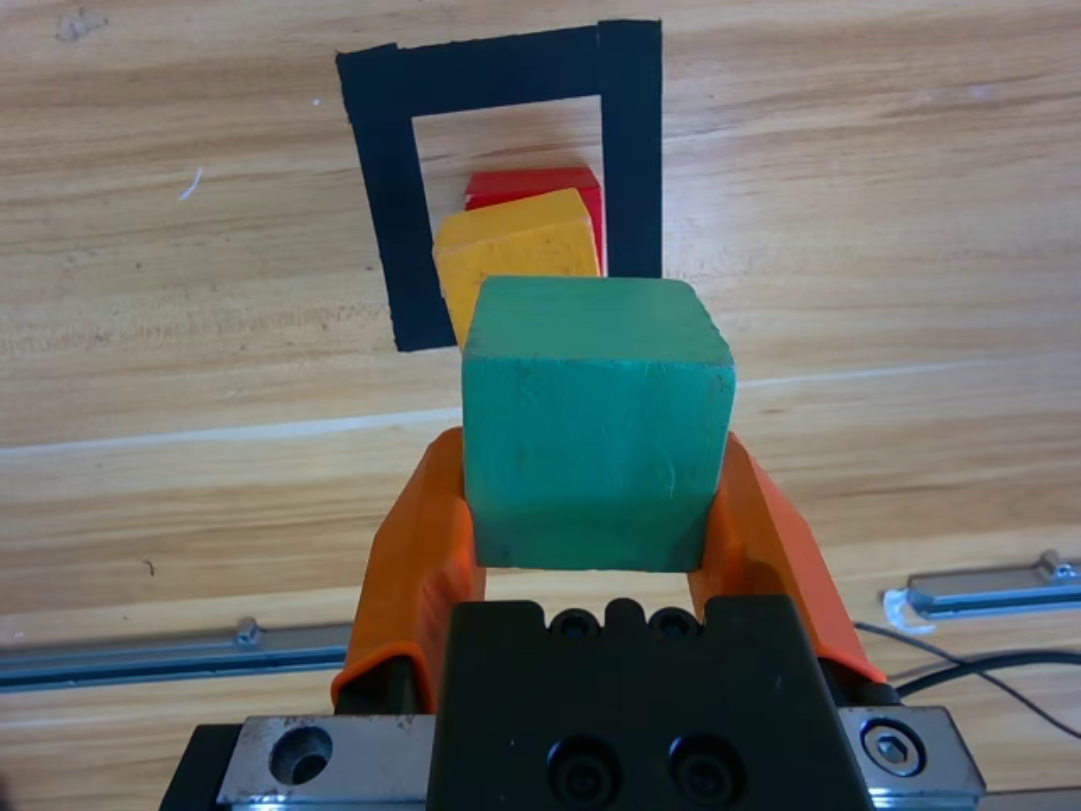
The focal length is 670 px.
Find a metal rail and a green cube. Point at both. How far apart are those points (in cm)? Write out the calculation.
Metal rail: at (135, 661), depth ≈ 31.9 cm
Green cube: at (595, 423), depth ≈ 10.0 cm
Difference across the image ≈ 23.6 cm
Depth difference = 31.9 − 10.0 = 21.9 cm
Distance = √(difference across the image² + depth difference²) = √(23.6² + 21.9²) = 32.2 cm
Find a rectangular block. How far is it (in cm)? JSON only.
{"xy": [521, 239], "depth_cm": 15.9}
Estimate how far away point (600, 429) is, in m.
0.101
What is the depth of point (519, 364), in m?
0.096
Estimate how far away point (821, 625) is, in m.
0.085
